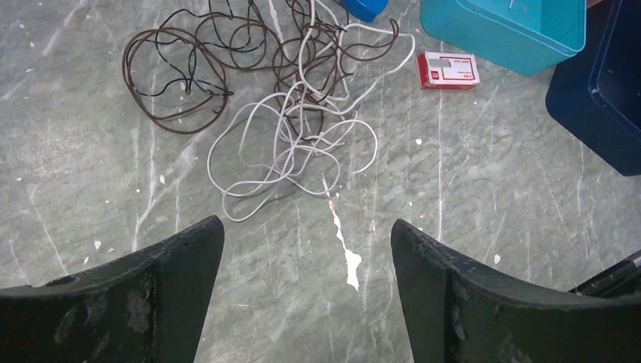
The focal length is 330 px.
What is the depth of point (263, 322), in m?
0.278
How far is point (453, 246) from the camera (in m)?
0.348
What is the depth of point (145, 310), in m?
0.083
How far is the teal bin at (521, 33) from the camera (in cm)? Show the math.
Physical span ≈ 17.1 cm
Edge pixels: (436, 37), (584, 37)
Span in the image = 584 − 436 = 148 px
Depth = focal length × physical span / span in the image = 330 × 17.1 / 148 = 38.1 cm
